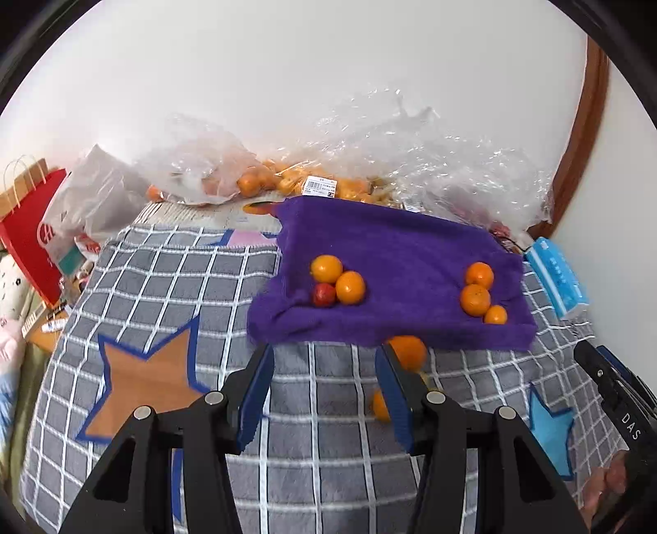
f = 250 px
In this picture, how far from the camera is the point at (460, 364), in mm? Number only. Answer: 241
Estimate depth: the point at (417, 350). Use mm. Number only. Answer: 211
In terms of distance to the camera, which is greater: the point at (318, 493) or the point at (162, 410)? Answer: point at (162, 410)
Report the depth value at the point at (530, 387). Use mm. Number only. Answer: 218
So how far away from us is the point at (170, 364) in this picture, in mm? Number only. Answer: 196
